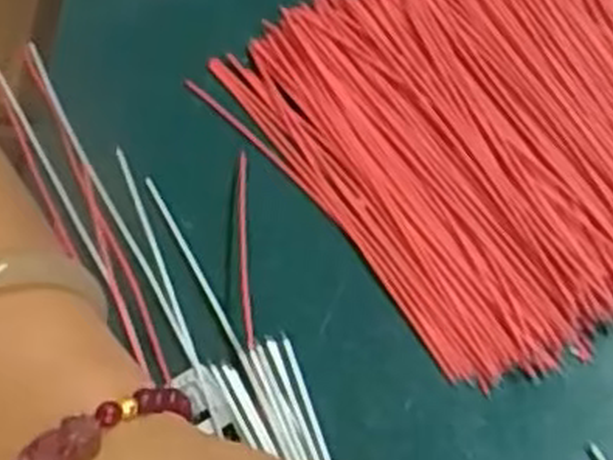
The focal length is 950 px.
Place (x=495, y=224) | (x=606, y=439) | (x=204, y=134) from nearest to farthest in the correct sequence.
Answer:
1. (x=606, y=439)
2. (x=495, y=224)
3. (x=204, y=134)

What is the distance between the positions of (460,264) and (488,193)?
2.5cm

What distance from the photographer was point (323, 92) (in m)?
0.327

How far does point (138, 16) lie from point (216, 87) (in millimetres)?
46

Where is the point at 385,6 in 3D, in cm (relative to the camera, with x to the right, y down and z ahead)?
(2.8, -7.8, 33.6)

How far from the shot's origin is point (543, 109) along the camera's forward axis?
31.0 cm

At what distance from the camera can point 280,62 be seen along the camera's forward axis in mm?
333

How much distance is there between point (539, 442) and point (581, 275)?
0.051 meters

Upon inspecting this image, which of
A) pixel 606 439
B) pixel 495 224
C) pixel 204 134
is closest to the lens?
pixel 606 439

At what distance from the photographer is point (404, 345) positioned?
286 mm

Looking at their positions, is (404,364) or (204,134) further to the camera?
(204,134)

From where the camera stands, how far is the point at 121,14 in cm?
35.7

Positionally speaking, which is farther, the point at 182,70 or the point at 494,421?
the point at 182,70

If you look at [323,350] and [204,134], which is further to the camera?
[204,134]

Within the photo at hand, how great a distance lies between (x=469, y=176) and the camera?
0.997 feet

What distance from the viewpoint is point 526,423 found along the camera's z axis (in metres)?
0.273

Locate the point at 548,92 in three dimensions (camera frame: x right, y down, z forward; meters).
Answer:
(0.080, -0.045, 0.311)

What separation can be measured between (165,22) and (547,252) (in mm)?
164

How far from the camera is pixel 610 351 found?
0.281 meters

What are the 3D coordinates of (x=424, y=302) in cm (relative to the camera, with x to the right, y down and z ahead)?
(3.7, 2.2, 29.2)

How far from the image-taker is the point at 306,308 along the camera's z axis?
0.970 ft

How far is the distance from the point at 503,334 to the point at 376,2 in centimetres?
12.9

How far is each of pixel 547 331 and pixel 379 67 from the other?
10.8 centimetres
